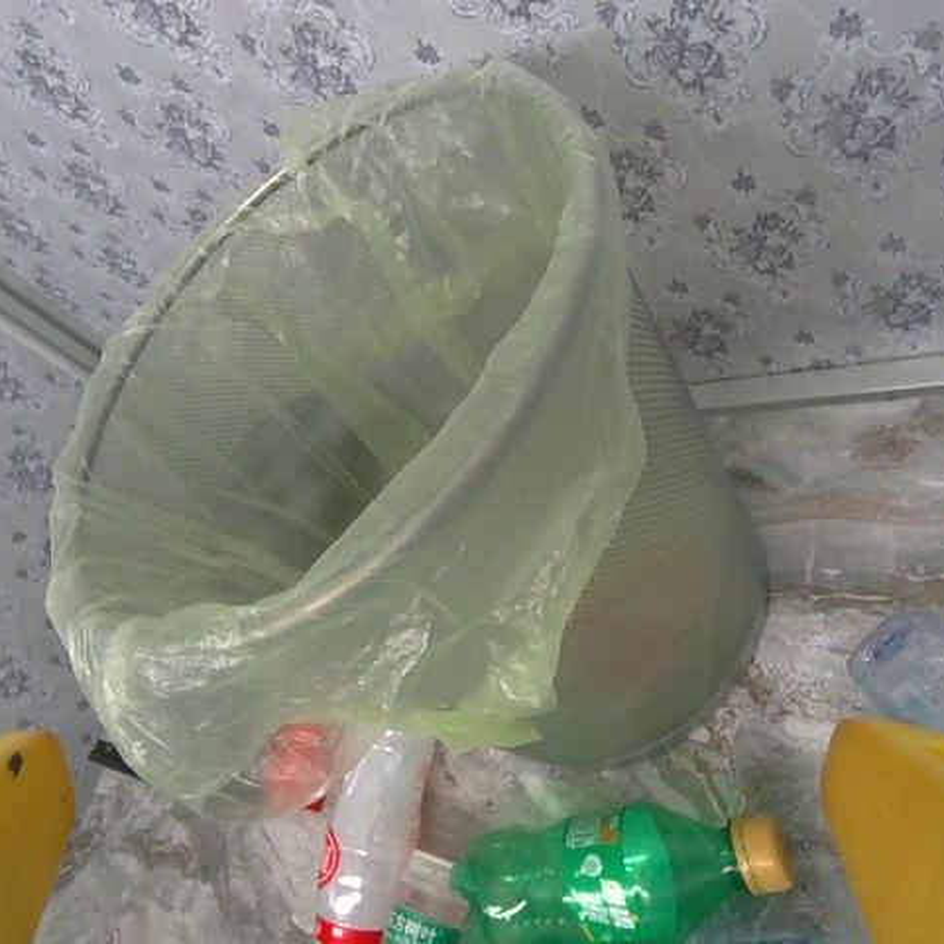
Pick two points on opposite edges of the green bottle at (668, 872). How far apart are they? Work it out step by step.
Actual size ≈ 16.0 cm
Edges: (453, 876), (789, 870)
Size in the image = √((789 - 453)² + (876 - 870)²) = 336 px
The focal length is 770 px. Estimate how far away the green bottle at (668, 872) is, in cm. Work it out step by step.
Depth = focal length · actual size / size in the image = 770 · 16.0 / 336 = 36.7 cm
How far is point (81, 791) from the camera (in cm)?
70.8
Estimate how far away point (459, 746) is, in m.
0.298
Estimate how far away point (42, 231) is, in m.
0.602
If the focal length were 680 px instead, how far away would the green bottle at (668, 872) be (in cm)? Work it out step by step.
Depth = focal length · actual size / size in the image = 680 · 16.0 / 336 = 32.4 cm
